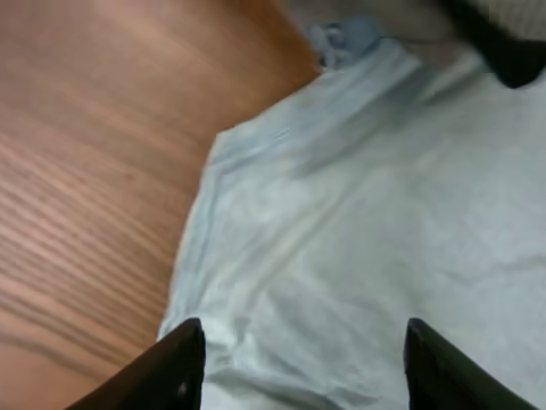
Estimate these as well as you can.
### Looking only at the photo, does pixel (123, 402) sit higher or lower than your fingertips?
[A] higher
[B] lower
B

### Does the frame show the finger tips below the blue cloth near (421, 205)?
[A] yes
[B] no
A

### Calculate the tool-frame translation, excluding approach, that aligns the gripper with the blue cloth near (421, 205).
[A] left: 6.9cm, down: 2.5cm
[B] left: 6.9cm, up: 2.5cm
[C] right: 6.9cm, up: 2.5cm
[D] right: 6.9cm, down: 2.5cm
D

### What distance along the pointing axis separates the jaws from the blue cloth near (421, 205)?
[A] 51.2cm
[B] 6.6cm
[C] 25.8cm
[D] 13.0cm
D

